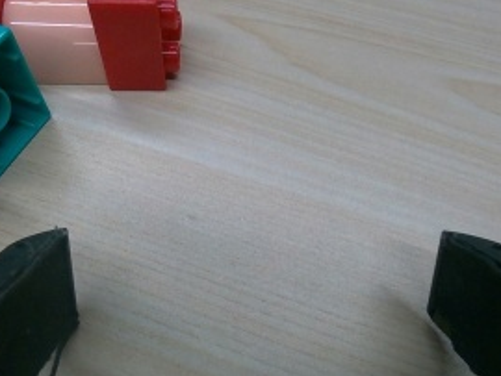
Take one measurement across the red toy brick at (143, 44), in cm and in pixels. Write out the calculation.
True size ≈ 2.5 cm
Edge pixels: (99, 44), (179, 44)
Size in pixels = 179 − 99 = 80 px
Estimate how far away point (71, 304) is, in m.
0.084
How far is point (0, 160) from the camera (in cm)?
11.9
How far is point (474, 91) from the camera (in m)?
0.140
